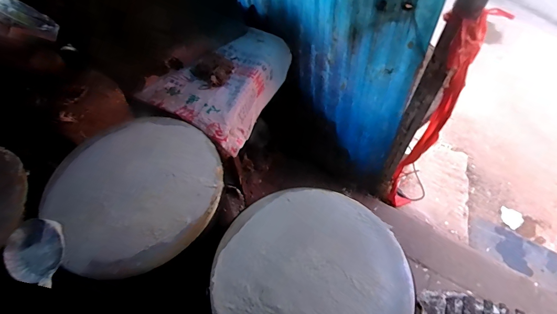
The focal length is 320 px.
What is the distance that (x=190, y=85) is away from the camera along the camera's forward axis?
1021mm

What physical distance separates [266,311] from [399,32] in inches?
29.92

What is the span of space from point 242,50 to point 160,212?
2.260 feet

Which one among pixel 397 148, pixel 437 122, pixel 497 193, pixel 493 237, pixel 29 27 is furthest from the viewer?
pixel 497 193

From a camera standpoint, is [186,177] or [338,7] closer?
[186,177]

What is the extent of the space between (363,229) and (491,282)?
3.653 feet

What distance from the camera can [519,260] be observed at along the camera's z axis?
5.240ft

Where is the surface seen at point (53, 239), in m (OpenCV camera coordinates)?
(-0.363, 0.133, 0.512)

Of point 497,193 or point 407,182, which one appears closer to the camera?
point 407,182

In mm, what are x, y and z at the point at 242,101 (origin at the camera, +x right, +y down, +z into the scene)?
(-114, -173, 994)

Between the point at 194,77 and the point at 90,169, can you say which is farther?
the point at 194,77

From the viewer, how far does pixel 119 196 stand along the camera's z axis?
0.661 metres

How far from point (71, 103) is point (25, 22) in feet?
0.899

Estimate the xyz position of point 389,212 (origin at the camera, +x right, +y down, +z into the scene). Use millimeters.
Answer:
(531, 264, 1516)

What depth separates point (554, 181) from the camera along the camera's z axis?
2.012 meters

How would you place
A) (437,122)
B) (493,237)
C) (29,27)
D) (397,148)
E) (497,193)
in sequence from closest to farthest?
(29,27), (437,122), (397,148), (493,237), (497,193)

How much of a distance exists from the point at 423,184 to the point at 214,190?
142.5 centimetres

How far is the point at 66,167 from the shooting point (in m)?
0.710

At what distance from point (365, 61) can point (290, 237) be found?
0.622 metres

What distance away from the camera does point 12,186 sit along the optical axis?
0.670m

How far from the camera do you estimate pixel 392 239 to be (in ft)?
2.112

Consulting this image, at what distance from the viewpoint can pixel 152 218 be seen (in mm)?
634

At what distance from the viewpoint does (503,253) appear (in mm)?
1628
